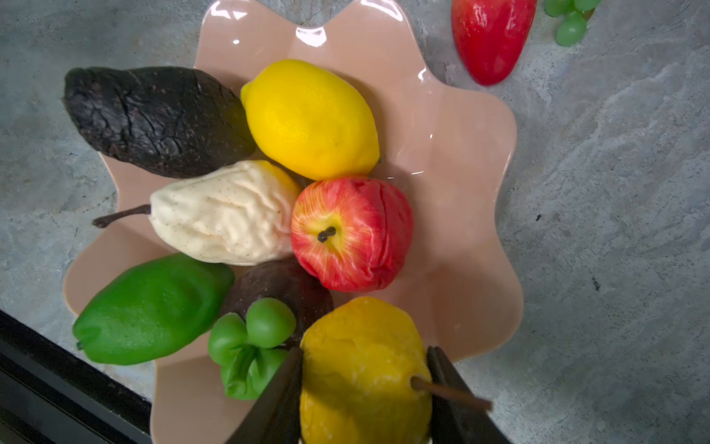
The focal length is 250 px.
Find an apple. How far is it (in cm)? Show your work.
Position in the image: (353, 219)
Edges: (352, 177), (352, 291)
Apparent span = 291 − 177 = 114 px
Physical span ≈ 5.5 cm
Depth = focal length × physical span / apparent span = 250 × 5.5 / 114 = 12.1 cm
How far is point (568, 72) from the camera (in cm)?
20.5
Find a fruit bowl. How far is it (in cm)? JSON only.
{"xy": [447, 130], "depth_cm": 15.7}
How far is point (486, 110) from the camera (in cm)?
13.8
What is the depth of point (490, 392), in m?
0.179
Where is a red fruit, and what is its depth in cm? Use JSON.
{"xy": [492, 25], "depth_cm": 17.4}
